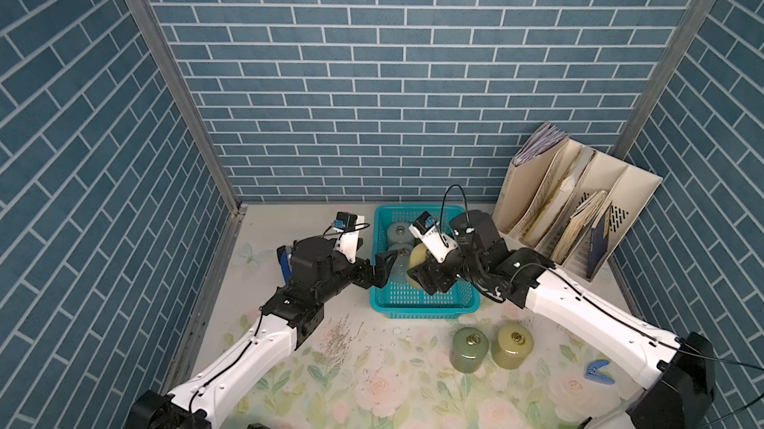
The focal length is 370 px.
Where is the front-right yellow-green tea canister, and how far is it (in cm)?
(512, 347), 83.9 cm
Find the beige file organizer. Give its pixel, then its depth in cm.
(574, 200), 109.7 cm
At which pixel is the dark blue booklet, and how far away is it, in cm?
(599, 246), 97.8 cm
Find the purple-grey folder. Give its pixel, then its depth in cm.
(548, 135), 99.1 cm
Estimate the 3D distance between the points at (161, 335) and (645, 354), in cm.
97.6
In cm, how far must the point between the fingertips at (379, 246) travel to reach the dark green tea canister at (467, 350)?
30.7
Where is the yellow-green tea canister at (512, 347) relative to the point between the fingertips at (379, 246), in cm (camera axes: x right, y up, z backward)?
29.4, -22.6, -4.2
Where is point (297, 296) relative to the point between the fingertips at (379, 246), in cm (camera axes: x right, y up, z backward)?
-13.1, -8.0, 16.4
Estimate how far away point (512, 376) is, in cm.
88.1
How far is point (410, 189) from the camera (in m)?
1.234
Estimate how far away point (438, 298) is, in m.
1.014
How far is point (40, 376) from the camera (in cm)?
58.8
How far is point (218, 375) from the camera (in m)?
0.467
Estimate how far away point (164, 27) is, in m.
0.848
